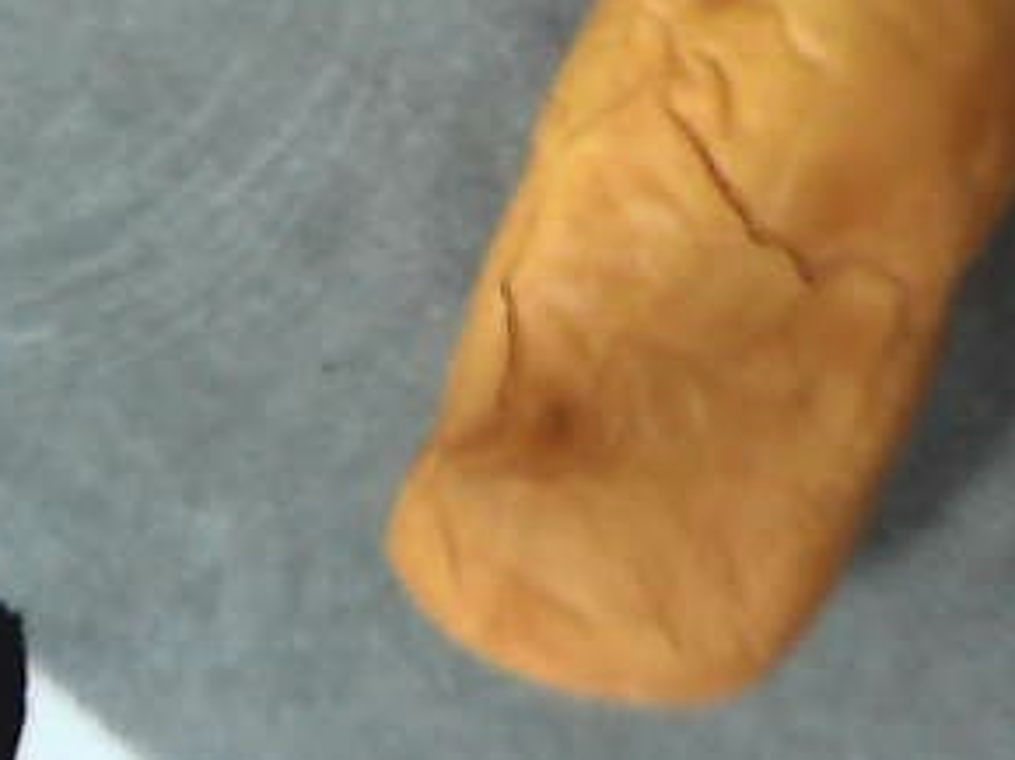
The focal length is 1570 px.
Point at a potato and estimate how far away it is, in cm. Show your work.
Location: (785, 134)
Edges: (520, 184), (927, 371)
Size in the image = sqrt((927 - 520)^2 + (371 - 184)^2) = 448 px
Real size: about 4.4 cm
Distance from the camera = focal length * real size / size in the image = 1570 * 4.4 / 448 = 15.4 cm
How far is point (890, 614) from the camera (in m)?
0.190
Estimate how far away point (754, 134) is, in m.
0.145
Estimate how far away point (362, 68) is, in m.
0.212
